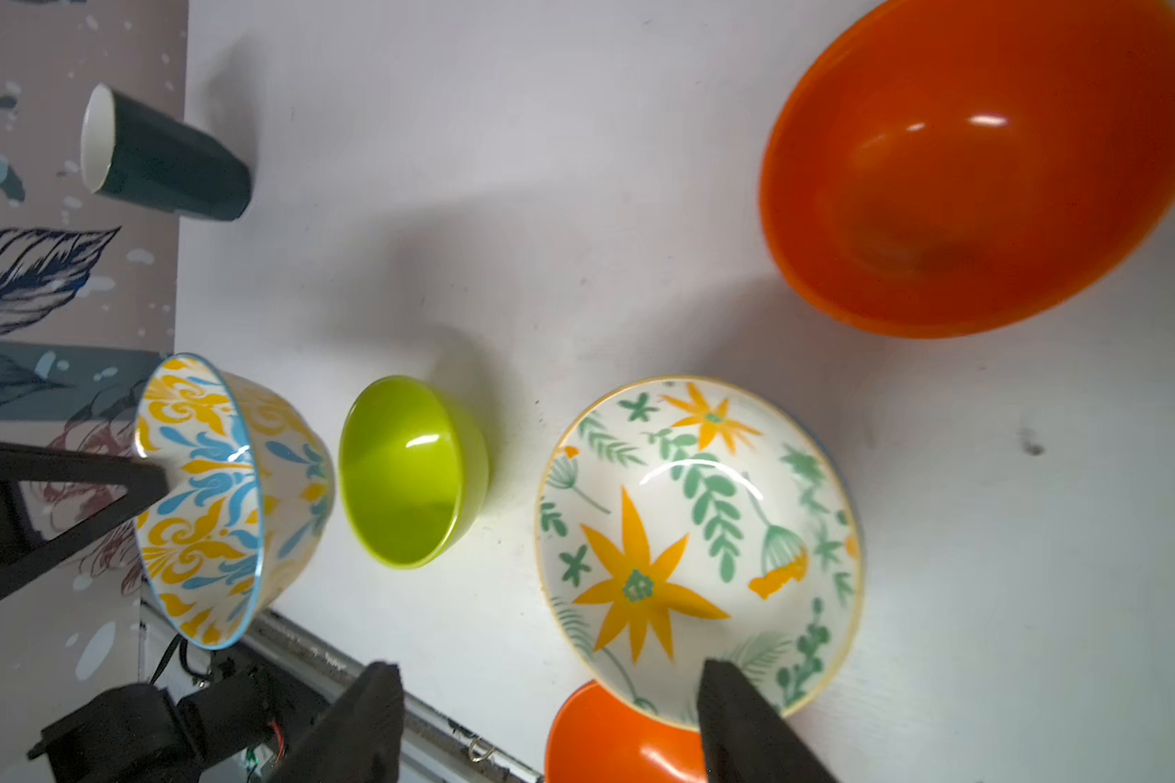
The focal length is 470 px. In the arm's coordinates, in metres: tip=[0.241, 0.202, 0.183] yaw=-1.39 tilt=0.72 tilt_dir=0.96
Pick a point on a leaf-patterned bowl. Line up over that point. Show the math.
Leaf-patterned bowl: at (699, 537)
Spot straight below the gripper: (709, 549)
Gap right in the image ≈ -0.004 m
Gap up in the image ≈ 0.005 m
Image right, in the arm's axes = (cos(yaw), sin(yaw)) = (cos(-1.39), sin(-1.39)) = (0.180, -0.984)
Image up, in the arm's axes = (-sin(yaw), cos(yaw)) = (0.984, 0.180)
Move = gap right × image right + gap up × image up = -0.004 × (0.180, -0.984) + 0.005 × (0.984, 0.180) = (0.004, 0.005) m
Target = tip + move = (0.241, 0.202) + (0.004, 0.005) = (0.245, 0.207) m
Length of the move = √(0.004² + 0.005²) = 0.006 m
Lined up before the move (within 0.02 m)? 0.006 < 0.02, so yes
